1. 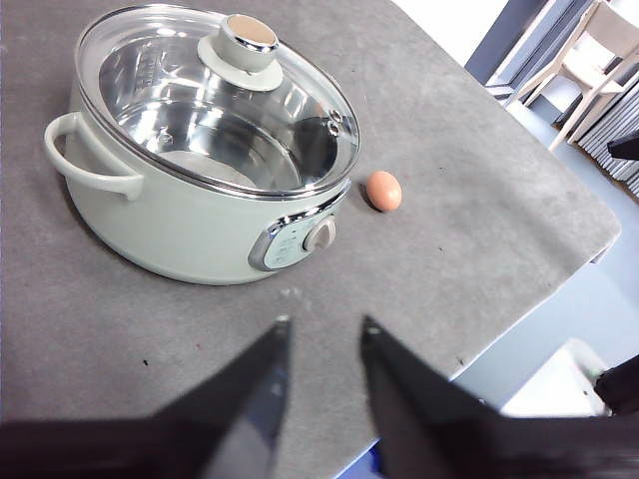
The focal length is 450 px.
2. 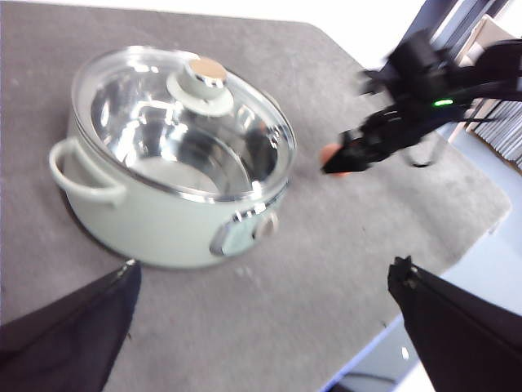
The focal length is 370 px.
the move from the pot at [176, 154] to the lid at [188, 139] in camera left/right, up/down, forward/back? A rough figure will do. 18 mm right, 20 mm up, 10 mm back
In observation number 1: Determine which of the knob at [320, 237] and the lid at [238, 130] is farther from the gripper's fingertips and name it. The lid
